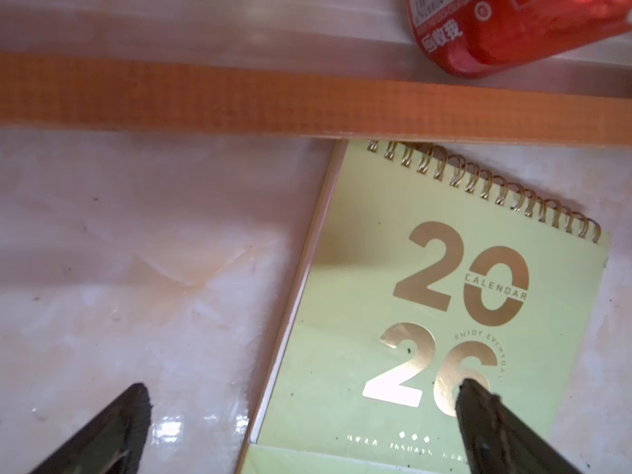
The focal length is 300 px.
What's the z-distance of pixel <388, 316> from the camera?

14.2 centimeters

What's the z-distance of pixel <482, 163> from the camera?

15.9 centimeters

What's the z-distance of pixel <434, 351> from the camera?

15.1 centimeters

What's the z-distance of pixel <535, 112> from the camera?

12.9 centimeters

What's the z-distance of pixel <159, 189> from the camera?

12.0 centimeters

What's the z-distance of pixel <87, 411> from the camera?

12.5 centimeters

